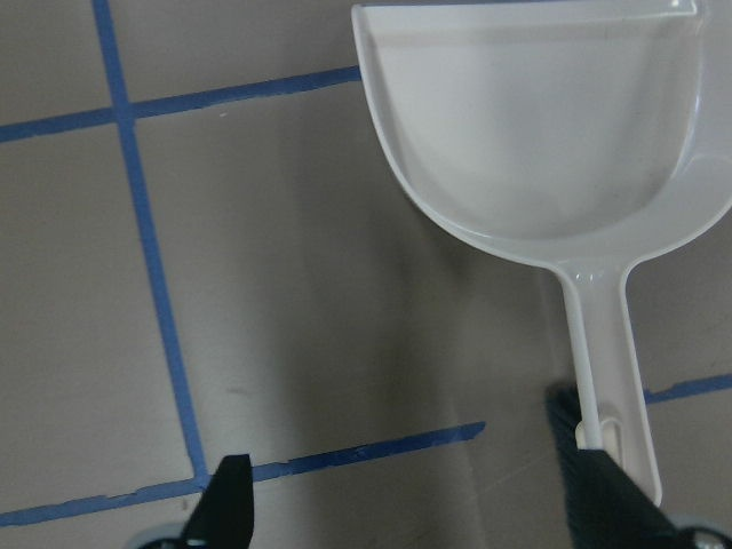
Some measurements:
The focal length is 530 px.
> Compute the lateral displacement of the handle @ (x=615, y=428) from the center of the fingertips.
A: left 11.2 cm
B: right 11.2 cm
B
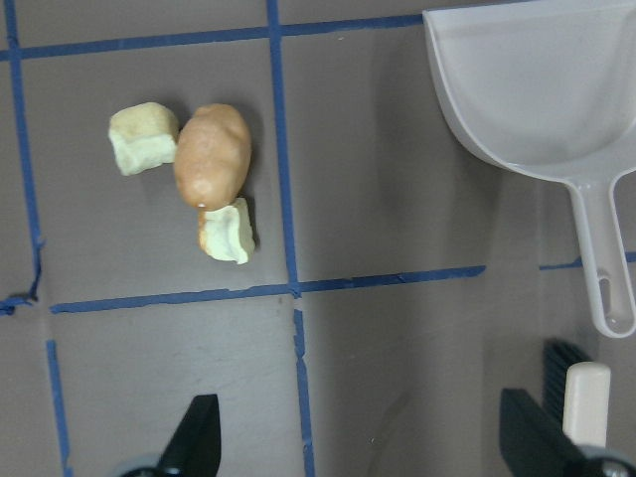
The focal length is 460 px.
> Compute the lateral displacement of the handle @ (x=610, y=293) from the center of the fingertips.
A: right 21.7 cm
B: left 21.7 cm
A
